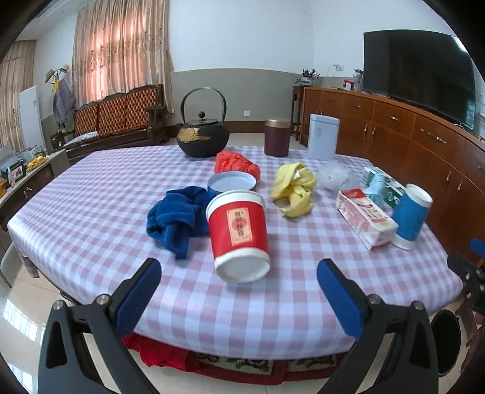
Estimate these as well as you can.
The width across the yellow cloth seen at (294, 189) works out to 6.8 cm.
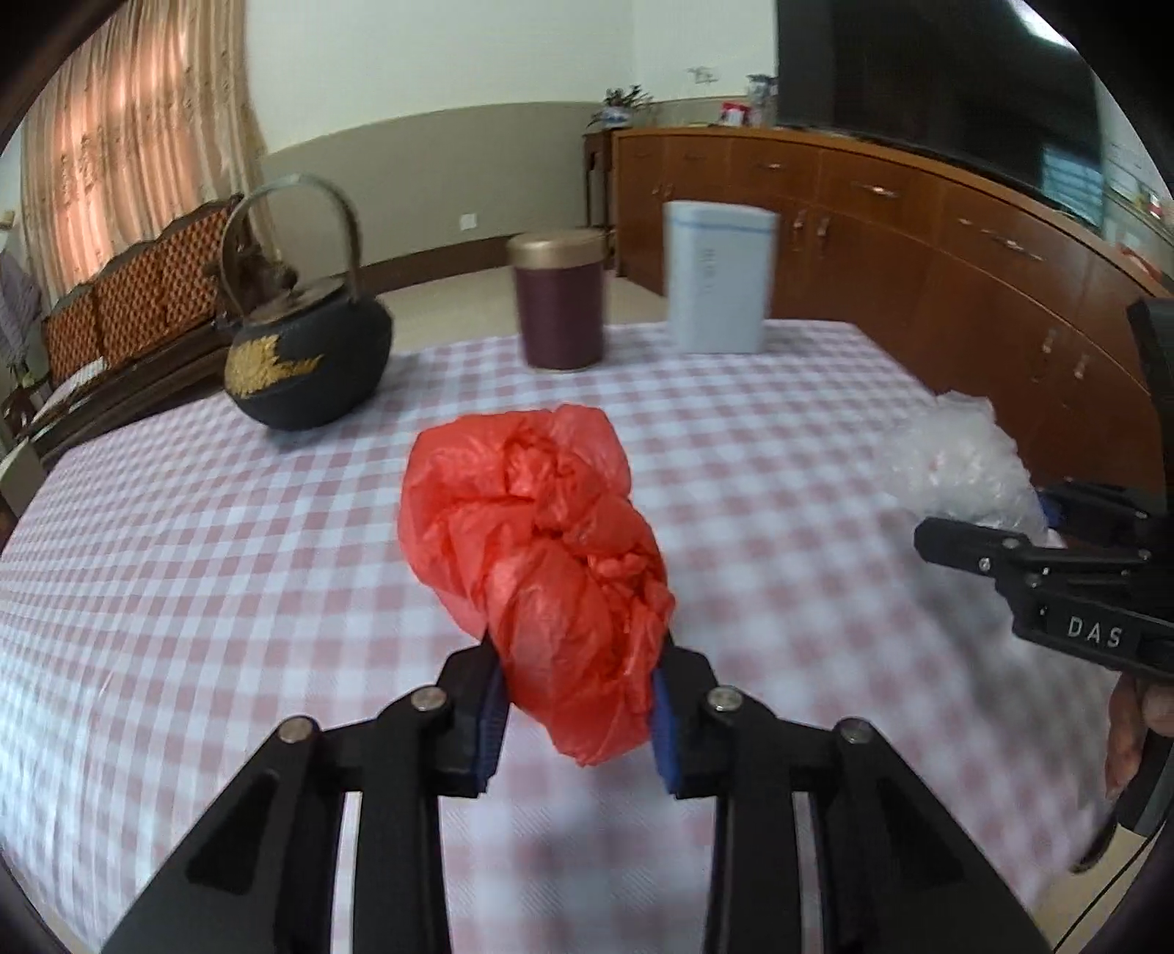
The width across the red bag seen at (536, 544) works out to 5.7 cm.
